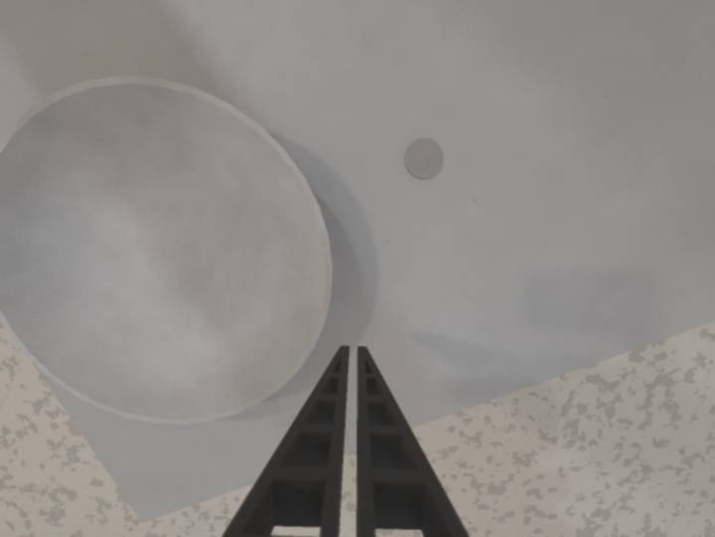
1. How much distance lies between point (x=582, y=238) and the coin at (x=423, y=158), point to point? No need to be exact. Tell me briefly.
Looks like 11cm.
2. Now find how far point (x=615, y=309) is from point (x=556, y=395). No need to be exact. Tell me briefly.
~7cm
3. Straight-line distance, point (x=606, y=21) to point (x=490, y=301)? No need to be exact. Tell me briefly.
I'd say 17cm.
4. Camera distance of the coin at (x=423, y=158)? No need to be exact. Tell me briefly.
The coin at (x=423, y=158) sits about 16cm away.
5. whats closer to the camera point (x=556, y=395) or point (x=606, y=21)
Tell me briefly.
point (x=606, y=21)
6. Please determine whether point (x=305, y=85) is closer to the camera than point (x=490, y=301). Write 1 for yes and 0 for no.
1
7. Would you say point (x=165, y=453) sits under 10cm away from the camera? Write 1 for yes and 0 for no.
0
